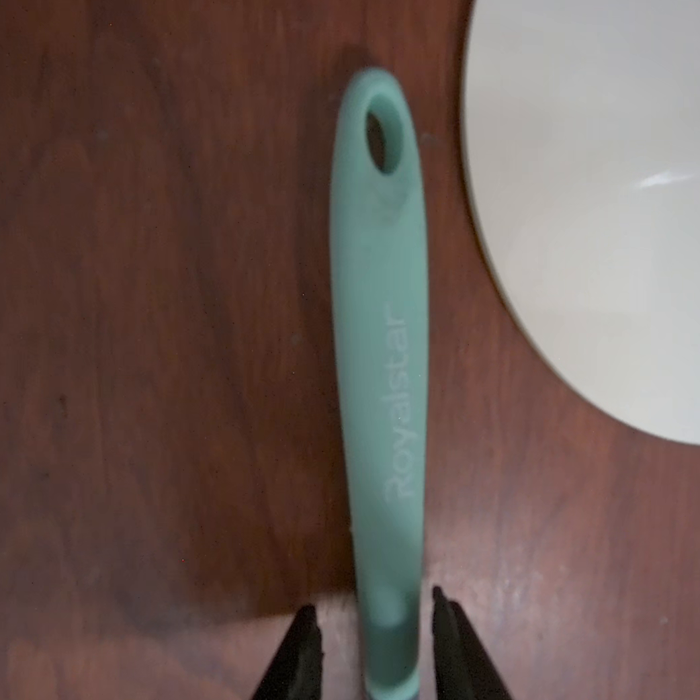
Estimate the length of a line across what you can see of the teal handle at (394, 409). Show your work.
Real size ≈ 1.7 cm
Edge pixels: (340, 411), (427, 409)
Apparent size = √((427 − 340)² + (411 − 409)²) = 87 px
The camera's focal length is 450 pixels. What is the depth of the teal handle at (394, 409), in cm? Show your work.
Distance = focal length × real size ÷ apparent size = 450 × 1.7 ÷ 87 = 8.8 cm
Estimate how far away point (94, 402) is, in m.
0.092
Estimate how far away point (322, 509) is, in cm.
10.3
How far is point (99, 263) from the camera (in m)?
0.089
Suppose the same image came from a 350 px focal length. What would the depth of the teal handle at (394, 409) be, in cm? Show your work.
Distance = focal length × real size ÷ apparent size = 350 × 1.7 ÷ 87 = 6.8 cm
